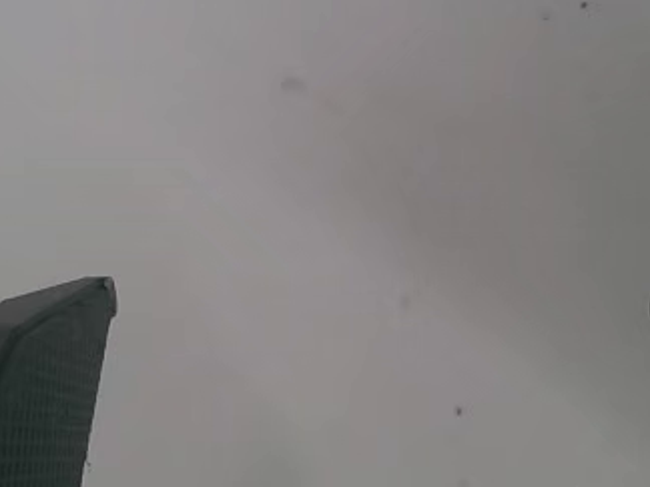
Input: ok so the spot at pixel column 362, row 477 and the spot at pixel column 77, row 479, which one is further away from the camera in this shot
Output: spot at pixel column 362, row 477
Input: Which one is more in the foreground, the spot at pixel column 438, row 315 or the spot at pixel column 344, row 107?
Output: spot at pixel column 438, row 315
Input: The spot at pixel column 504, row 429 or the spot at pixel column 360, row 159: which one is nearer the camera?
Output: spot at pixel column 504, row 429
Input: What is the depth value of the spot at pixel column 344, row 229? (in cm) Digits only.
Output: 21.2
